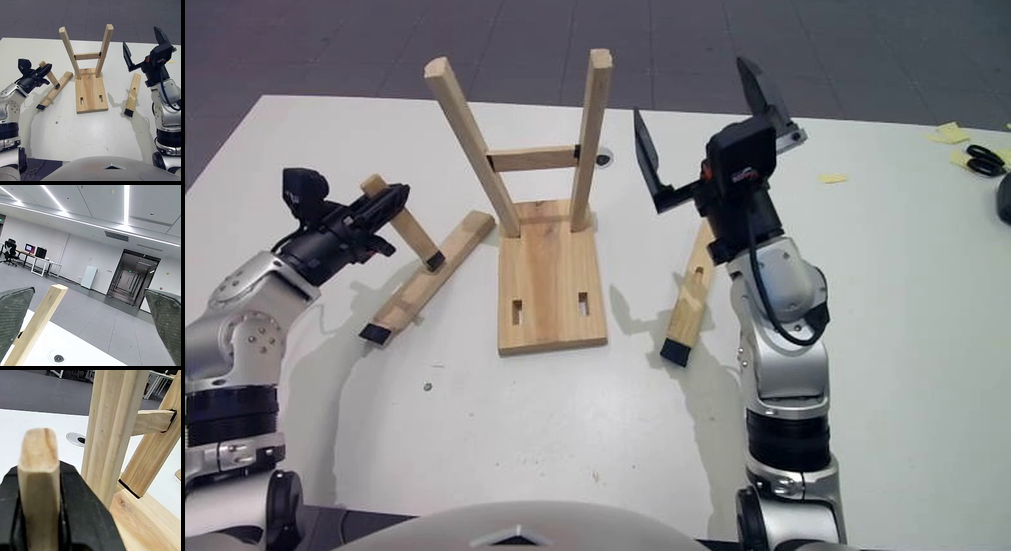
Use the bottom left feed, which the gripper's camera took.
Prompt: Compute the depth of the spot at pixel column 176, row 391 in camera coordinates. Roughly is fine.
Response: 247 mm

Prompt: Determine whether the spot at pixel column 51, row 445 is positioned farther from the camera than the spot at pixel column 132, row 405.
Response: No

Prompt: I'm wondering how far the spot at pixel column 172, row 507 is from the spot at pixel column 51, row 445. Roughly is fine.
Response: 326 mm

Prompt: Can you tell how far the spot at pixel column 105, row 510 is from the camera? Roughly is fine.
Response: 63 mm

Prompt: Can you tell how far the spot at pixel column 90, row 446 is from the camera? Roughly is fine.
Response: 169 mm

